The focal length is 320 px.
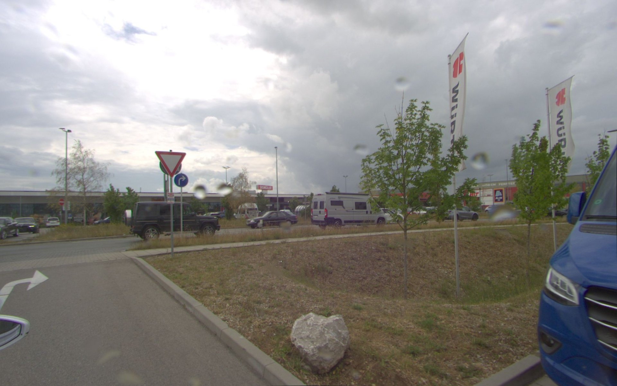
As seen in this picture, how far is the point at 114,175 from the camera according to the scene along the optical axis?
30.9m

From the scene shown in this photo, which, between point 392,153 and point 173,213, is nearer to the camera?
point 392,153

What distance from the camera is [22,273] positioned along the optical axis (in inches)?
271

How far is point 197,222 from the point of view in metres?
17.1

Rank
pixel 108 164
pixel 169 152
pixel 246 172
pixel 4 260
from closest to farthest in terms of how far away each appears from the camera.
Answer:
1. pixel 169 152
2. pixel 4 260
3. pixel 108 164
4. pixel 246 172

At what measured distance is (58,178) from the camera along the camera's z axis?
28.6 m

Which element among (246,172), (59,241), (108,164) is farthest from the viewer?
(246,172)

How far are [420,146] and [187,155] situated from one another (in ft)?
22.1

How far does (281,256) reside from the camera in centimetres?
975

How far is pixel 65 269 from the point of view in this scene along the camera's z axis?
740cm

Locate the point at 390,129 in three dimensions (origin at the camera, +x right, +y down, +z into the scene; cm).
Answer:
(223, -181, 863)

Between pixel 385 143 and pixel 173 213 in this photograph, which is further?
pixel 173 213

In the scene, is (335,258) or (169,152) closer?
(169,152)

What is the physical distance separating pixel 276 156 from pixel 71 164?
957 inches

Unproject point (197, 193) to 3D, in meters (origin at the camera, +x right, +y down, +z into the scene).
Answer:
(-27.48, -1.21, 77.84)

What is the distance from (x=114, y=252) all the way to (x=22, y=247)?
661cm

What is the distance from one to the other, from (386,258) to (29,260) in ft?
37.5

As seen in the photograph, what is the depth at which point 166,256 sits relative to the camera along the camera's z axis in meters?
9.26

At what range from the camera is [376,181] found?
8825 mm

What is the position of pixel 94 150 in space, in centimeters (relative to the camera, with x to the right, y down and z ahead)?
(-2062, -449, 3038)

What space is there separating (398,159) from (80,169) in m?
30.7

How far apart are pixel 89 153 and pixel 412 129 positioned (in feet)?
105

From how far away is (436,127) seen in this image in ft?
26.1
